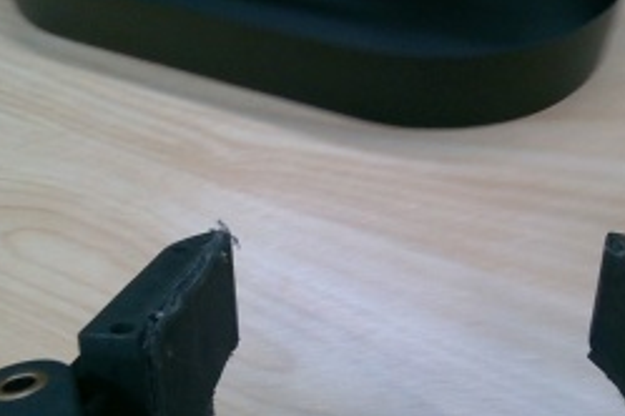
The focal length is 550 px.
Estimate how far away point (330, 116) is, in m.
0.199
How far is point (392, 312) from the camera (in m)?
0.147
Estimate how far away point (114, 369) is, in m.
0.067
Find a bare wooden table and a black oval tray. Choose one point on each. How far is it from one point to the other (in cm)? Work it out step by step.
Bare wooden table: pixel (405, 211), depth ≈ 17.0 cm
Black oval tray: pixel (342, 66), depth ≈ 18.3 cm
Offset across the image ≈ 5.4 cm
Depth offset = 18.3 - 17.0 = 1.3 cm
Distance = sqrt(offset across the image^2 + depth offset^2) = sqrt(5.4^2 + 1.3^2) = 5.6 cm
